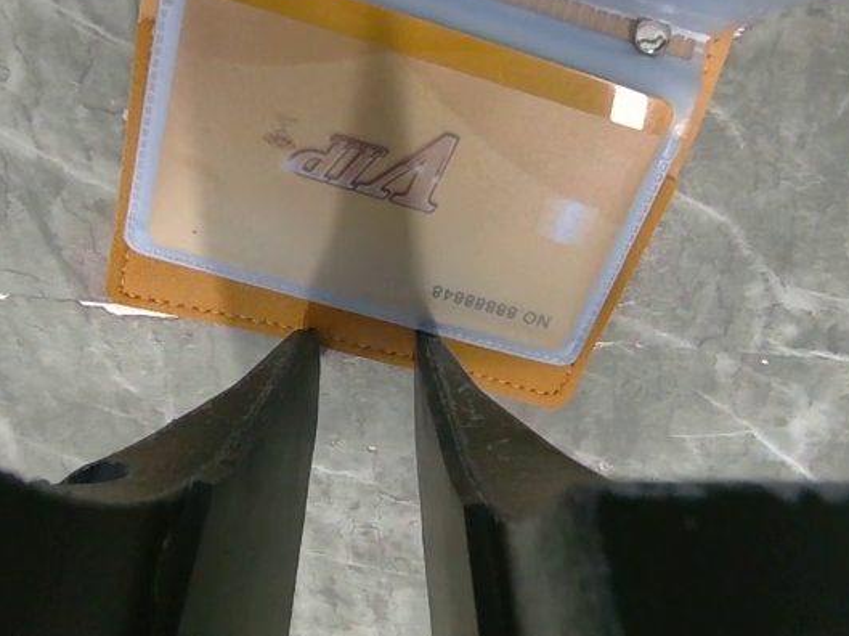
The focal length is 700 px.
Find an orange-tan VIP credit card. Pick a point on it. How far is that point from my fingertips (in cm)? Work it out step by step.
Where the fingertips would meet: at (366, 347), depth ≈ 14.9 cm
Orange-tan VIP credit card: at (394, 172), depth ≈ 12.7 cm
Ahead = object depth - fingertip depth = 12.7 - 14.9 = -2.2 cm
Right of the fingertips ≈ 0.6 cm
Down from the fingertips ≈ -3.4 cm
Distance = √(ahead² + right² + down²) = √((-2.2)² + 0.6² + (-3.4)²) = 4.1 cm
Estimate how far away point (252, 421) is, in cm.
9.2
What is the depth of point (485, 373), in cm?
15.4
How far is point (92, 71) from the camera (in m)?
0.132
